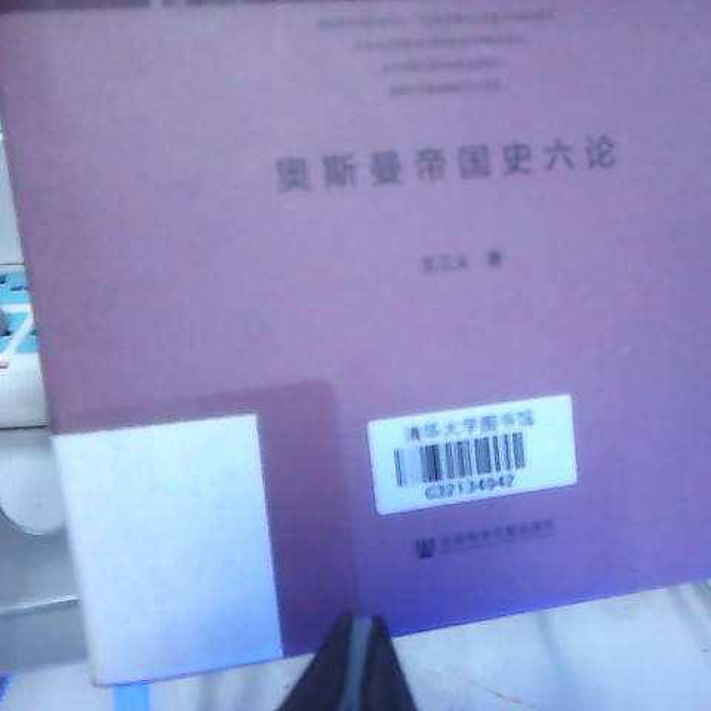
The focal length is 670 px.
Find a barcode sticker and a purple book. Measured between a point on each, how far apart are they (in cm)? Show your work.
Barcode sticker: at (446, 458), depth ≈ 12.5 cm
Purple book: at (416, 288), depth ≈ 12.3 cm
Difference across the image ≈ 3.2 cm
Depth difference = 12.5 - 12.3 = 0.2 cm
Distance = sqrt(difference across the image^2 + depth difference^2) = sqrt(3.2^2 + 0.2^2) = 3.2 cm
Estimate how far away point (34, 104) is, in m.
0.111
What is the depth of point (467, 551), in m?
0.126
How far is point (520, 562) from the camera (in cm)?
12.8
